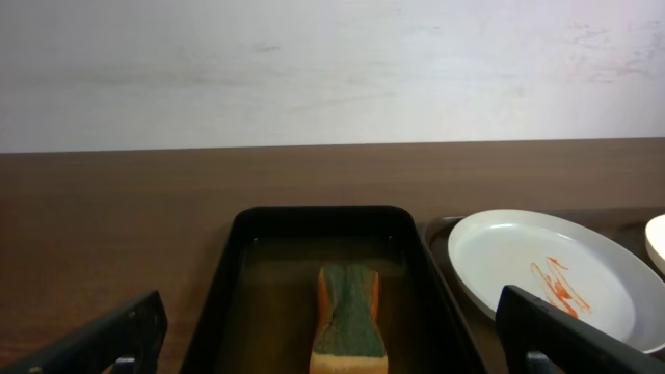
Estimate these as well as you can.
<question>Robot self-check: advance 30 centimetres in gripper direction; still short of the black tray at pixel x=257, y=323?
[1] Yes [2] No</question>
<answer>[2]</answer>
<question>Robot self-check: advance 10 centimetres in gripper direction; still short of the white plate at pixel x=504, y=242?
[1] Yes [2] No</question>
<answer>[1]</answer>
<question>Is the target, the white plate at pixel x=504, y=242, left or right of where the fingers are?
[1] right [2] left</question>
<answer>[1]</answer>
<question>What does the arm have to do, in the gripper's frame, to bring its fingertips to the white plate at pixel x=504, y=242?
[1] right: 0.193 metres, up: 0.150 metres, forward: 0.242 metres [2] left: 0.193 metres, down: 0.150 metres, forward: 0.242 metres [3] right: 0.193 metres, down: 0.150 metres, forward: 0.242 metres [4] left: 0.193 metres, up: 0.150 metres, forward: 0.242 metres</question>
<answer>[3]</answer>
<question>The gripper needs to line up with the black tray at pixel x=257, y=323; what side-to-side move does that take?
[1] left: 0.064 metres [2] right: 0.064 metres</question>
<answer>[1]</answer>
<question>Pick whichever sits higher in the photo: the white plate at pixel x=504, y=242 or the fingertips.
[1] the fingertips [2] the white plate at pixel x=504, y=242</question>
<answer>[2]</answer>
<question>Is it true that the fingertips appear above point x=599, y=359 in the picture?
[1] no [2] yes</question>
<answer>[2]</answer>
